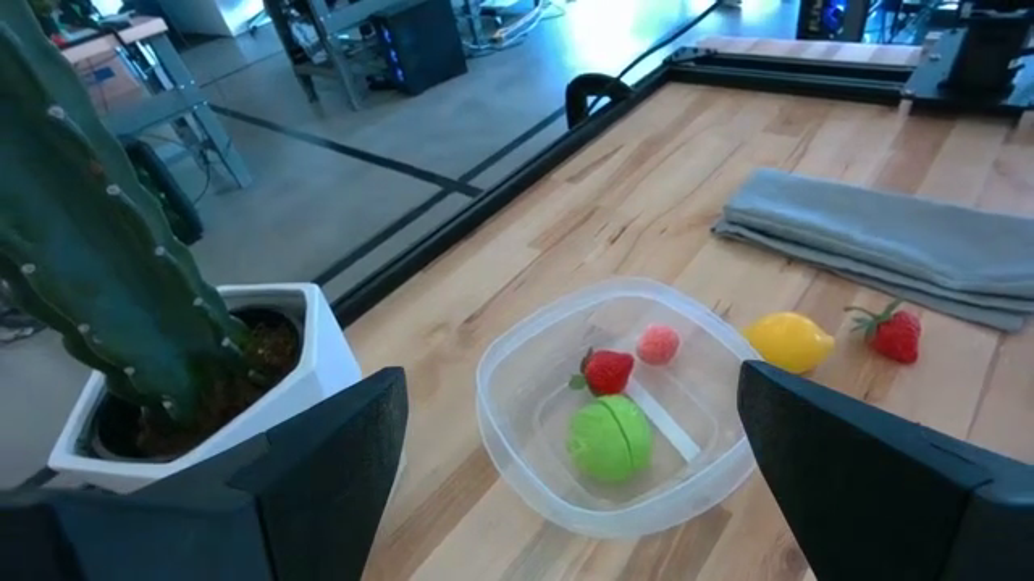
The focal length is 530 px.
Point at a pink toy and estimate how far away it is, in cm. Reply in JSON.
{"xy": [658, 341], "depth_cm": 38.5}
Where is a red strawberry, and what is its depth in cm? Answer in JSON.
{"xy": [605, 363], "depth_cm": 36.6}
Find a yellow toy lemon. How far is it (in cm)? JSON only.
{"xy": [792, 341], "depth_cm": 34.8}
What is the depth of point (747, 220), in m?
0.473
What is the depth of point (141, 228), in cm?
21.0
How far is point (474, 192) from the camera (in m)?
2.517
